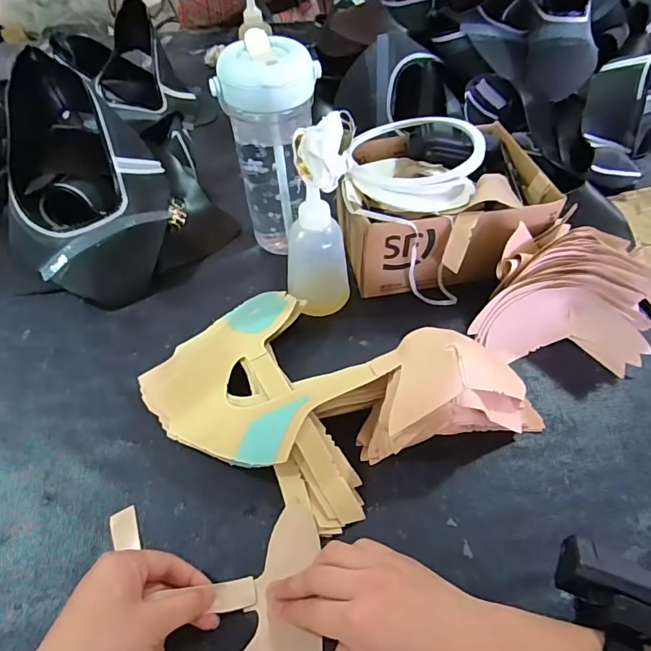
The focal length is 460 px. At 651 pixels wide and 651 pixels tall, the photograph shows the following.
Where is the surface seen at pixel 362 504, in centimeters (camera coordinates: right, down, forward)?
(3.0, 14.5, 36.7)

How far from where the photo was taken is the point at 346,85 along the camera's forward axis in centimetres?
62.8

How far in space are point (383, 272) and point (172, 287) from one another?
24.3 centimetres

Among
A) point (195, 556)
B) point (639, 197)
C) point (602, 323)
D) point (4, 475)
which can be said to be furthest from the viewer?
point (639, 197)

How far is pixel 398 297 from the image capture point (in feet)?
1.680

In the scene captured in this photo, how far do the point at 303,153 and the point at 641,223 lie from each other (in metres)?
0.458

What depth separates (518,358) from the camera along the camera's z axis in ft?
1.482

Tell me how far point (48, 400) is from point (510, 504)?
42.4cm

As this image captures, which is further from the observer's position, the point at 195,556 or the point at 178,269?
the point at 178,269

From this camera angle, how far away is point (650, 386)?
420 millimetres

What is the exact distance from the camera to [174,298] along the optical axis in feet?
1.721

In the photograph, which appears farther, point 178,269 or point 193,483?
point 178,269

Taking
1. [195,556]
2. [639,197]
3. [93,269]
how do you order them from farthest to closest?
[639,197] → [93,269] → [195,556]

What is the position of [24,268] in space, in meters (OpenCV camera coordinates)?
(-0.336, -0.063, 0.525)

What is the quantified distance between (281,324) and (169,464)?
0.521 ft

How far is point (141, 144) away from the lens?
0.580 metres

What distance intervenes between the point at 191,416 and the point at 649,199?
2.066ft

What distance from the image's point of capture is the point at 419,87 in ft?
2.119

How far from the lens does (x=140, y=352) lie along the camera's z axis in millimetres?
476

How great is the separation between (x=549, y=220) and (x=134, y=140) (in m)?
0.490

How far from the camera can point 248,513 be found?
0.370m

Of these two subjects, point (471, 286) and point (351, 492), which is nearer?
point (351, 492)

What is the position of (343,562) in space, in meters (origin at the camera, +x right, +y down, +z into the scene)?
(0.012, 0.157, 0.301)
